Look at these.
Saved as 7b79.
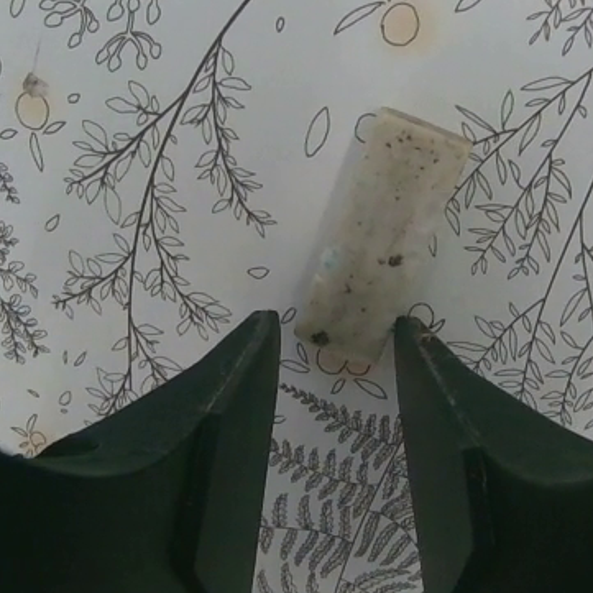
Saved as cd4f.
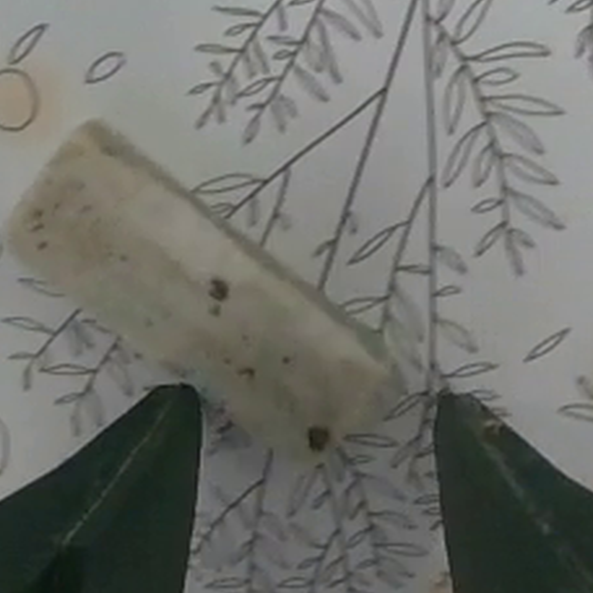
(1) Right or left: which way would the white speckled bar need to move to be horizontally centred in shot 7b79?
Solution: left
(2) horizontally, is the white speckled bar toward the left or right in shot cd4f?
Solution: left
